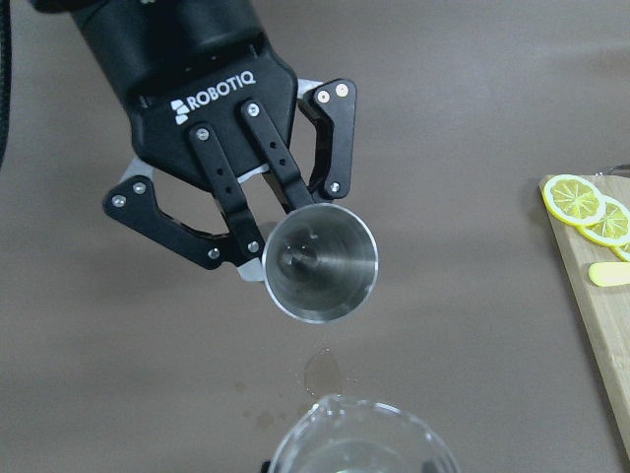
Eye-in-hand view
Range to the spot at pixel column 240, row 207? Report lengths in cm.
Estimated at 21.4 cm.
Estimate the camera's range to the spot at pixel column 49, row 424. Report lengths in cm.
Roughly 32.3 cm.
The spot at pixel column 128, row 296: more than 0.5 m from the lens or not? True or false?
False
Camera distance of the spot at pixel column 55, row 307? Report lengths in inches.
I'd say 14.1 in.
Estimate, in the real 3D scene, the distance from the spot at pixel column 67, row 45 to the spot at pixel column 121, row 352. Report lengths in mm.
About 340 mm.
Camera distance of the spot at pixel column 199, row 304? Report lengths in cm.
Roughly 37.4 cm.
